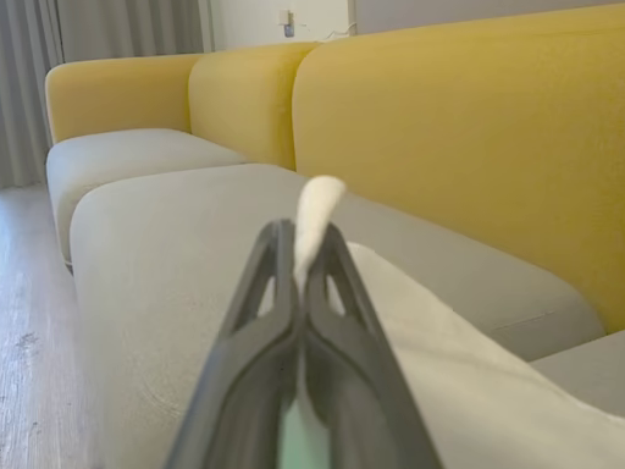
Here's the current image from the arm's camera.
Input: Is it the case that the point at x=291, y=105 lies farther from the camera than the point at x=598, y=287? Write 1 for yes and 0 for no.
Output: 1
Input: Tell me the distance between the camera and the point at x=11, y=155. (in meters) Tell me briefly.
Output: Estimated at 3.27 metres.
Input: the depth at the point at x=21, y=347? (in meters) Tell me briefly.
Output: Somewhere near 1.40 metres.
Input: Straight-line distance, the point at x=134, y=271 to the point at x=21, y=347? (in meters) Tell me briefly.
Output: Just about 0.75 metres.
Input: Give me the depth of the point at x=134, y=271. (in meters) Tell me briefly.
Output: Looks like 0.84 metres.
Input: Which is nearer to us in this shot, the point at x=71, y=103 or the point at x=17, y=435? Tell me briefly.
Output: the point at x=17, y=435
